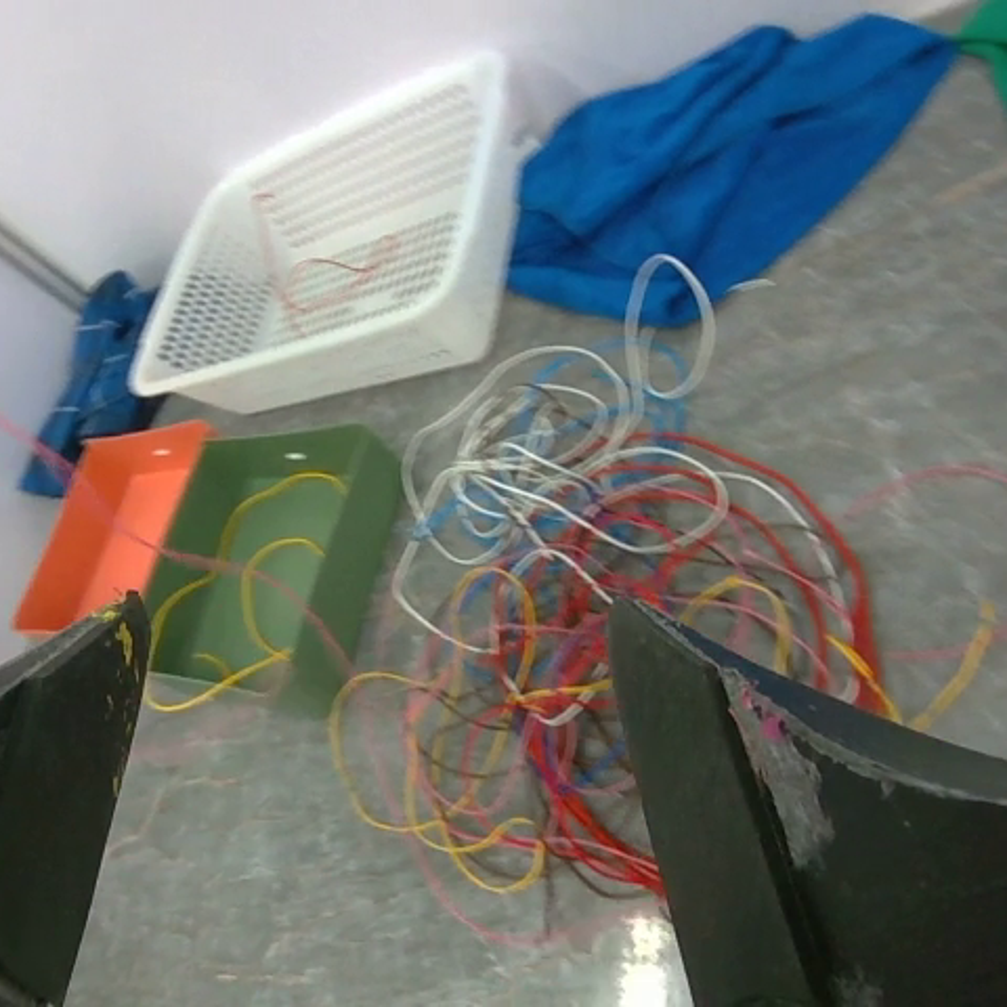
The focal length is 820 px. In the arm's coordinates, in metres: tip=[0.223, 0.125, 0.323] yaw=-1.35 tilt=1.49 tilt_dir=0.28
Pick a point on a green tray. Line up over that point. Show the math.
Green tray: at (351, 523)
Going straight down, the gripper lands at: (793, 882)
Offset right in the image ≈ -0.210 m
Offset up in the image ≈ 0.244 m
Image right, in the arm's axes = (cos(yaw), sin(yaw)) = (cos(-1.35), sin(-1.35)) = (0.219, -0.976)
Image up, in the arm's axes = (-sin(yaw), cos(yaw)) = (0.976, 0.219)
Move = offset right · image right + offset up · image up = -0.210 · (0.219, -0.976) + 0.244 · (0.976, 0.219) = (0.192, 0.258) m
Target = tip + move = (0.223, 0.125) + (0.192, 0.258) = (0.415, 0.383) m
Length of the move = √(0.192² + 0.258²) = 0.322 m
Lined up before the move (within 0.02 m)? 0.322 ≥ 0.02, so no
